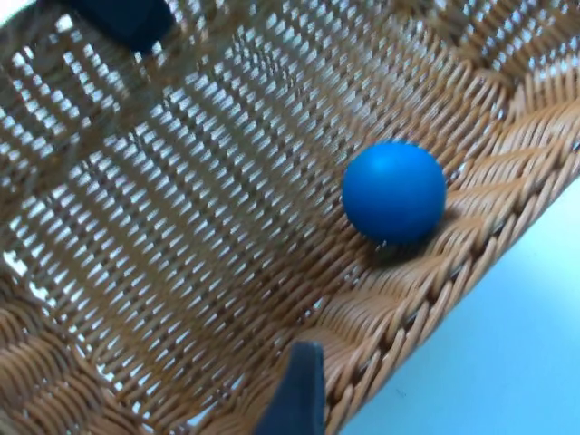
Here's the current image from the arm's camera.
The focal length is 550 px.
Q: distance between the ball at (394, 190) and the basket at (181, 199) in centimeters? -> ~10.3 cm
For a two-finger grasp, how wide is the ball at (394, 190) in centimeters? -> I'd put it at 4.6 cm.
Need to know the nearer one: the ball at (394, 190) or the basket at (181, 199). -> The ball is in front.
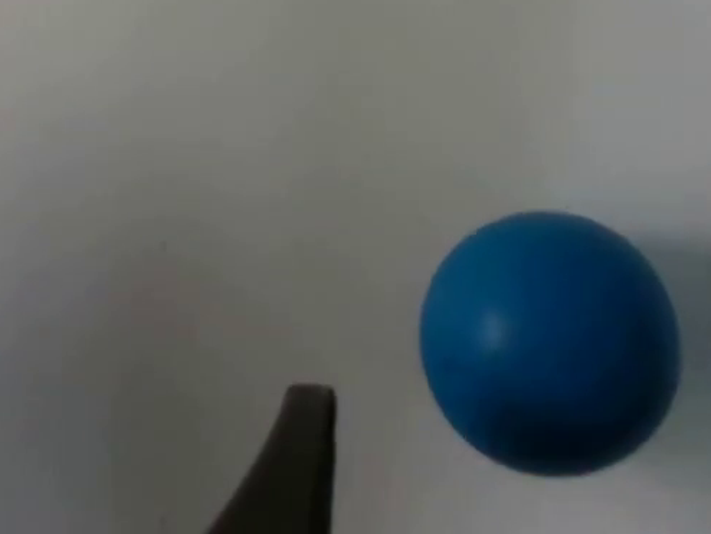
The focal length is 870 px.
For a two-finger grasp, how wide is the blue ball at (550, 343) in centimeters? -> I'd put it at 4.2 cm.
